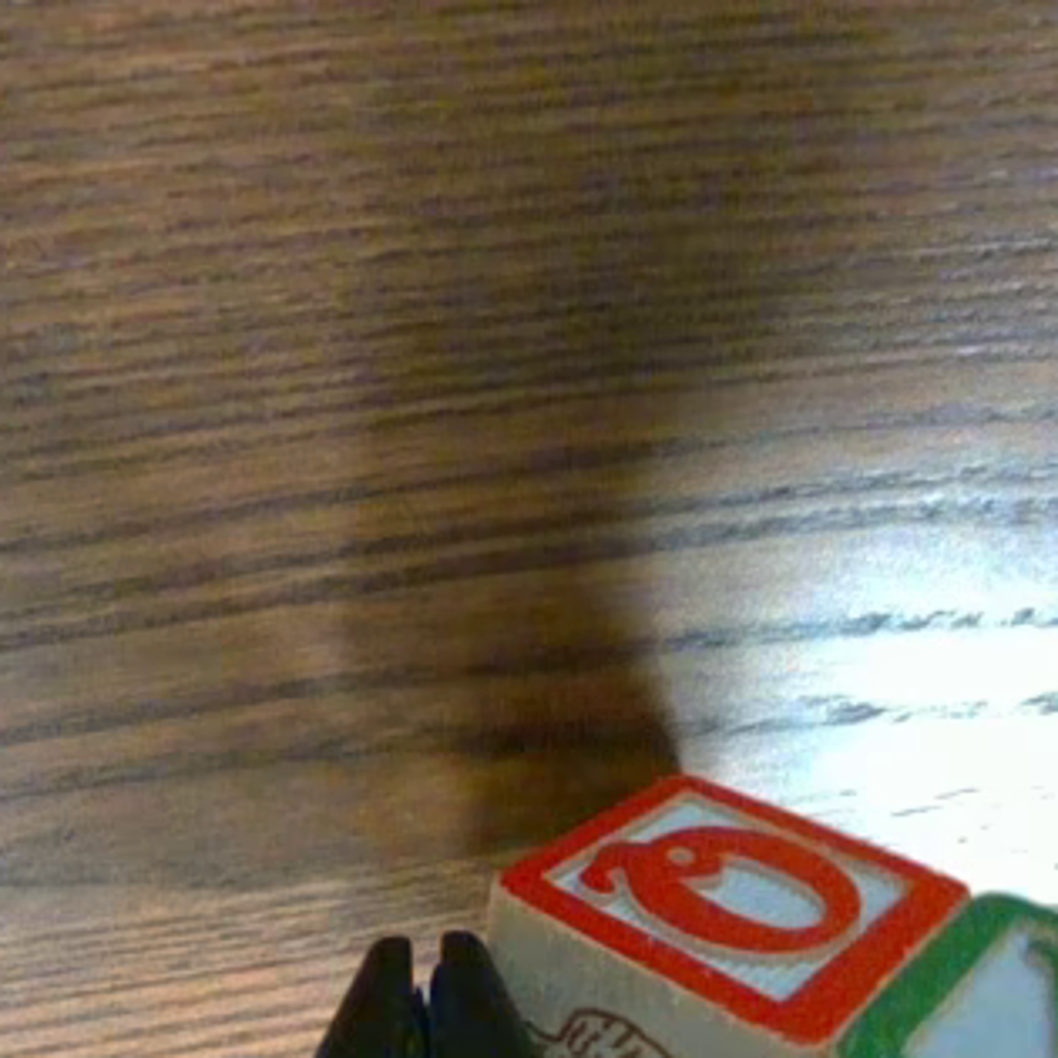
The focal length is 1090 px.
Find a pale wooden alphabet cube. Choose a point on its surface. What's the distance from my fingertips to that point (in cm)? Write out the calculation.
Where the fingertips would meet: at (426, 992), depth ≈ 9.5 cm
Pale wooden alphabet cube: at (710, 925), depth ≈ 8.6 cm
Forward = object depth - fingertip depth = 8.6 - 9.5 = -0.9 cm
Right of the fingertips ≈ 2.3 cm
Down from the fingertips ≈ -0.9 cm
Distance = sqrt(forward^2 + right^2 + down^2) = sqrt((-0.9)^2 + 2.3^2 + (-0.9)^2) = 2.6 cm
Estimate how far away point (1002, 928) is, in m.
0.08
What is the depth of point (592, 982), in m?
0.09
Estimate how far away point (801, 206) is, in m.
0.10
